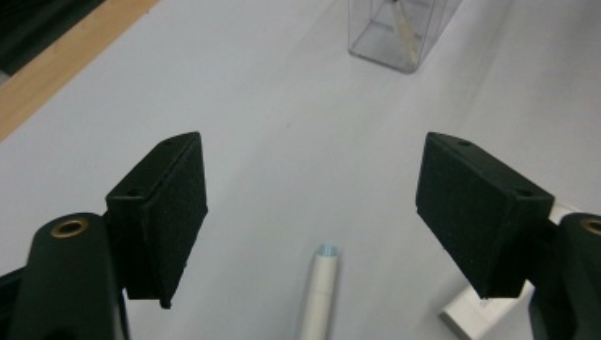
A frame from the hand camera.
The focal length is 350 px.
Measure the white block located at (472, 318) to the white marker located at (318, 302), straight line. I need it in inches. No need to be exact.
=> ~3 inches.
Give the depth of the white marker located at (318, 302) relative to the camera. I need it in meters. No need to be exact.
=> ~0.19 meters.
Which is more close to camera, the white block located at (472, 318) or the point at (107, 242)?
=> The point at (107, 242).
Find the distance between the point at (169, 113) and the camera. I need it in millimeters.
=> ~290 millimeters.
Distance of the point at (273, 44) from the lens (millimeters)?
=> ~317 millimeters.
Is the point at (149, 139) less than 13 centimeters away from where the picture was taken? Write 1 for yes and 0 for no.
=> 0
